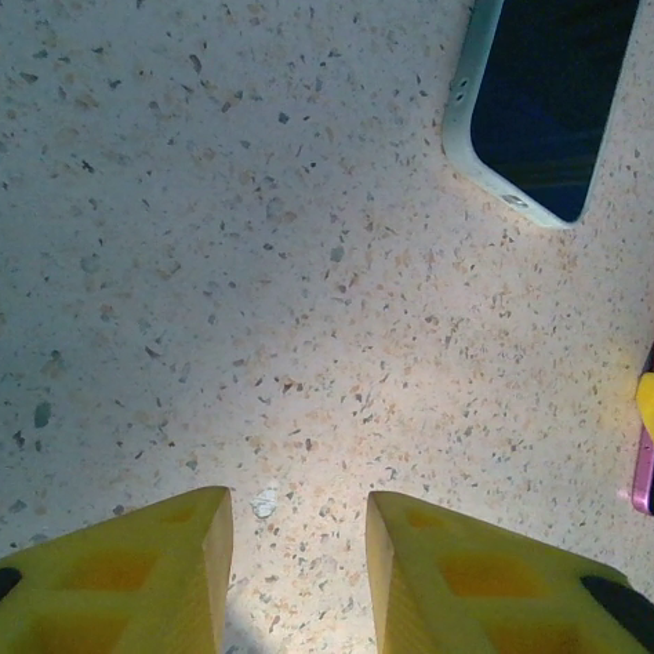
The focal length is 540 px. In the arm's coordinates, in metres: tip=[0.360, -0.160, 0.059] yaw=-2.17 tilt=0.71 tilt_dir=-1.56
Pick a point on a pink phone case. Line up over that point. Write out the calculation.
Pink phone case: pixel (645, 467)
Spot straight below the gripper: (187, 446)
Error right in the picture ~ 0.233 m
Error up in the picture ~ -0.050 m
Picture right, in the arm's axes = (cos(yaw), sin(yaw)) = (cos(-2.17), sin(-2.17)) = (-0.564, -0.826)
Picture up, in the arm's axes = (-sin(yaw), cos(yaw)) = (0.826, -0.564)
Move = error right * picture right + error up * picture up = 0.233 * (-0.564, -0.826) + (-0.050) * (0.826, -0.564) = (-0.173, -0.164) m
Target = tip + move = (0.360, -0.160) + (-0.173, -0.164) = (0.187, -0.324) m
Length of the move = sqrt((-0.173)**2 + (-0.164)**2) = 0.238 m
Lined up before the move (within 0.02 m)? 0.238 >= 0.02, so no
